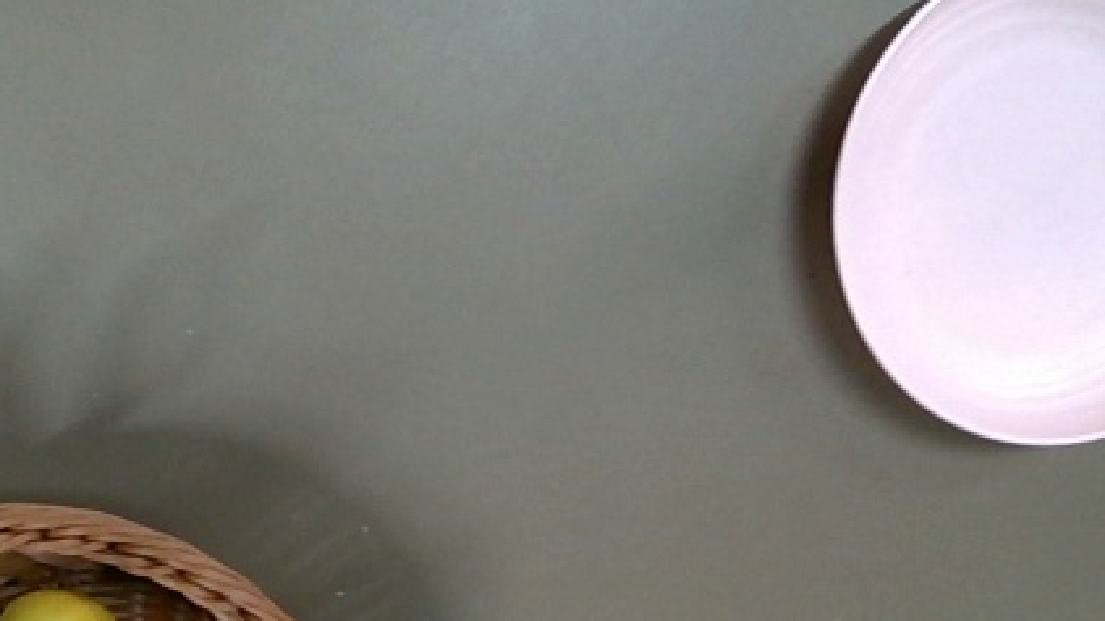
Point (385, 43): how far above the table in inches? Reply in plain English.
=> Its height is 0.0 inches.
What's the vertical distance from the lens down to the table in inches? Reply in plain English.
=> The camera is at 15.5 inches.
